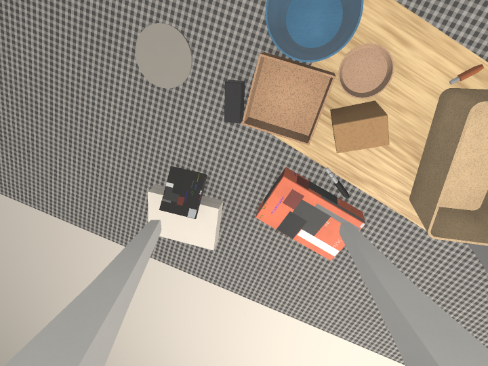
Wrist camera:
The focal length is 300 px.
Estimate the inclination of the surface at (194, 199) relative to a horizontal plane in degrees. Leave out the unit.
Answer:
33
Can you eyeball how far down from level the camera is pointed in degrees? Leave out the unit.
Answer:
61
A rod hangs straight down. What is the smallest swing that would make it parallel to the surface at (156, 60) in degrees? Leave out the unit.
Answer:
90
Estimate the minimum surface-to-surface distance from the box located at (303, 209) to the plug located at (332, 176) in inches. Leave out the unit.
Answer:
0.3
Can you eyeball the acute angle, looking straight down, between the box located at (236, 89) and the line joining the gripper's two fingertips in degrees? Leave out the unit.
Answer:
89
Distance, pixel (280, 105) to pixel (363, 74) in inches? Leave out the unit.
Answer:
4.7
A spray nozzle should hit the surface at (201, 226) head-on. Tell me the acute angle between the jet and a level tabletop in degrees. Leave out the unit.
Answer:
90
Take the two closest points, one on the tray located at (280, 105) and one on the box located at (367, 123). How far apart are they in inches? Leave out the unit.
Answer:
0.5
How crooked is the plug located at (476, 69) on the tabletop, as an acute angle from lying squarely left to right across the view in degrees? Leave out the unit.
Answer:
34
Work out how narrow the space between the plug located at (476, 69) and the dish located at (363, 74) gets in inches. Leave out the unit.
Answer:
2.9
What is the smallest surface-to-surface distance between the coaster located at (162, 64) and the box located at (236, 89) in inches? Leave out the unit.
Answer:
2.4
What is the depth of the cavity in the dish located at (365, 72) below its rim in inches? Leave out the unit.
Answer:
0.5
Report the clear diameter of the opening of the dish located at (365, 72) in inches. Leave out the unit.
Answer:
2.6
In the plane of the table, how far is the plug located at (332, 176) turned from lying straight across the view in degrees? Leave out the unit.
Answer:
50
